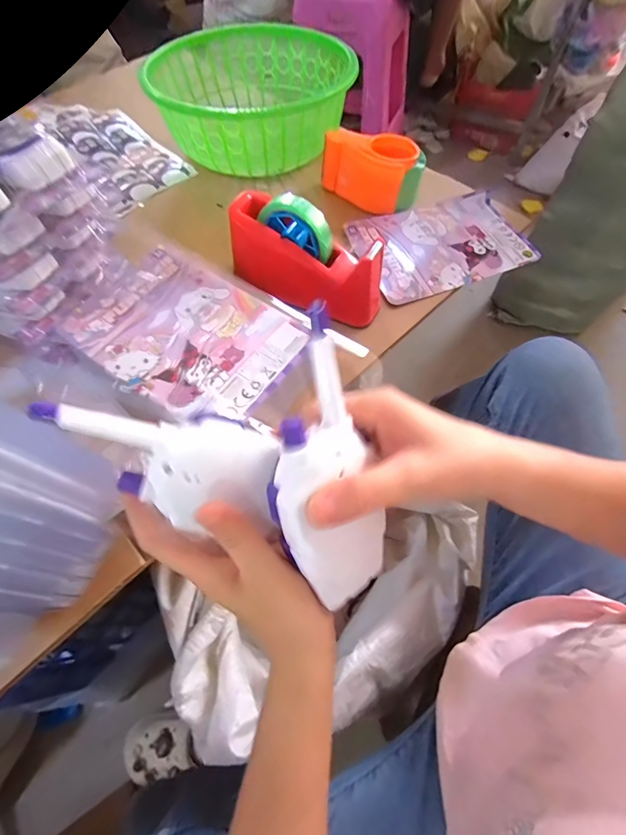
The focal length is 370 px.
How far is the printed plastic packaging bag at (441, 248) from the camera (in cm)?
55.6
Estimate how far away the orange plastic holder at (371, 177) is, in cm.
58.1
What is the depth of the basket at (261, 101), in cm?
63.6
